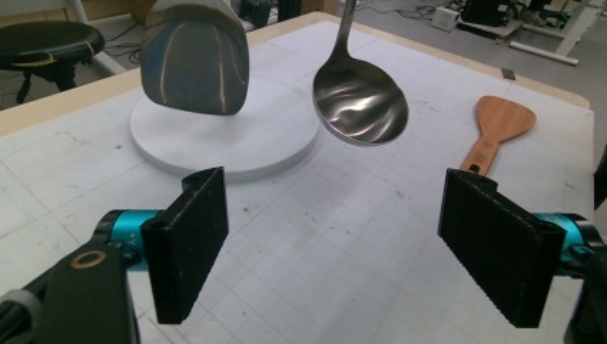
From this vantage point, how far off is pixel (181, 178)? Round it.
29 cm
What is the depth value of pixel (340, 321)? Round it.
21 cm
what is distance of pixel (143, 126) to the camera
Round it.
32 cm
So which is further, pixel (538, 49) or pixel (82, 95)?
pixel (538, 49)
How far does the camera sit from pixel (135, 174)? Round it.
29 cm
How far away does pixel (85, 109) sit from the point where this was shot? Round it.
35 cm
